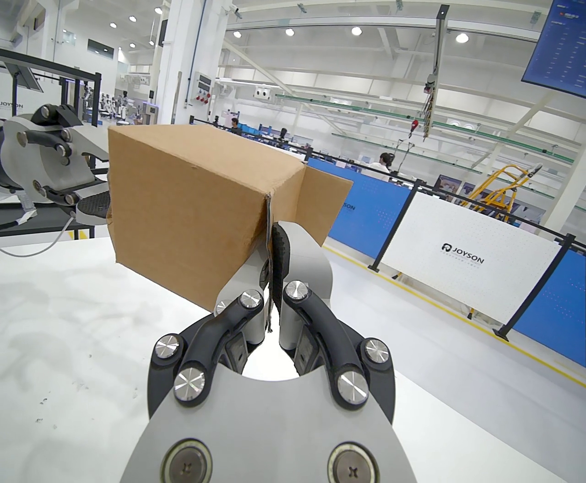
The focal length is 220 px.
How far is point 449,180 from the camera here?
4481mm

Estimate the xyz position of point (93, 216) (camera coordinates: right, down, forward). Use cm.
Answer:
(-15.8, -1.5, 19.0)

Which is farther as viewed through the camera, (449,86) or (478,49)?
(449,86)

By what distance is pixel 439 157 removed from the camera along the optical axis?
4.633 meters

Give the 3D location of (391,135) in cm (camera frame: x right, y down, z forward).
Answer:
(246.9, -218.1, 488.5)

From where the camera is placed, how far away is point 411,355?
4.740 feet

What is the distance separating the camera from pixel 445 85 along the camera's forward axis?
3972 mm

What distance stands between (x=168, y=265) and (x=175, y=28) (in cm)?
460.2

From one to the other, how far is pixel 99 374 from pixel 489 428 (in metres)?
1.778

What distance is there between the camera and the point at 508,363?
1.640m

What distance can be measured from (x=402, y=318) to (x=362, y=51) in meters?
5.270

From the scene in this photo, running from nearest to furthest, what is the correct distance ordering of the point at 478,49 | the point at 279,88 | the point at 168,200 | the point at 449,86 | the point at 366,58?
the point at 168,200 < the point at 478,49 < the point at 449,86 < the point at 366,58 < the point at 279,88

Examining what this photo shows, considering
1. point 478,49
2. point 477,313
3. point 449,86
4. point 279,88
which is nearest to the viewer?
point 477,313

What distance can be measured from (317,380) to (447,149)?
6.065 m

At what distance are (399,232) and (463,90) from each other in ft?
12.111

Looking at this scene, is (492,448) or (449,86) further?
(449,86)

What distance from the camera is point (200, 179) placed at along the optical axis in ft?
0.353

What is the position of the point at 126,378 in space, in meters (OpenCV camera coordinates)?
(-0.187, 0.177, 0.271)

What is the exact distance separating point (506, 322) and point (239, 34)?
726.2cm

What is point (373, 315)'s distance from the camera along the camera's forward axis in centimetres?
175.9

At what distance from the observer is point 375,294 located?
2086 millimetres

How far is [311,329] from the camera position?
7.7 cm

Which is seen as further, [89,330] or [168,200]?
[89,330]
